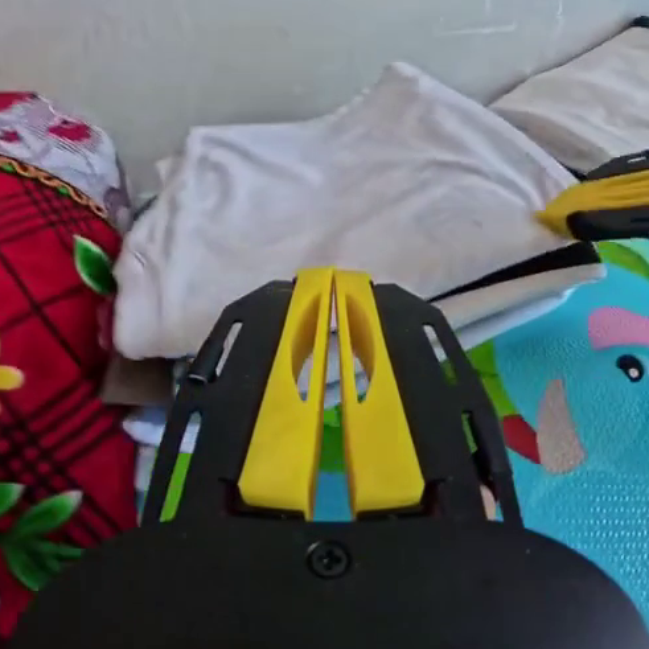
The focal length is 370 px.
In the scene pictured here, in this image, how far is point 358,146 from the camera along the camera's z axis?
34.7 centimetres

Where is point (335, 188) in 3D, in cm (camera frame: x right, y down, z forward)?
(0.9, -12.0, 31.3)

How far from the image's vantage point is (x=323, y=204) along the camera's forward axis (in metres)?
0.30

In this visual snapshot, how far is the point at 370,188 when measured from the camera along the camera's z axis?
301 mm

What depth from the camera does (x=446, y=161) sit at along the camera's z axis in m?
0.29

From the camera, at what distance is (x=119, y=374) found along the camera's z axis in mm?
257

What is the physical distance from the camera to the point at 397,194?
29.0 cm

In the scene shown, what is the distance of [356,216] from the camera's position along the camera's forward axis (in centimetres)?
28.9

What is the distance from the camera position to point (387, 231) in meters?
0.27

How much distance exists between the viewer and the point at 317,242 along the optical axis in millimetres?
282

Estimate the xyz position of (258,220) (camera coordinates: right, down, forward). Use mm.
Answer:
(-57, -87, 303)
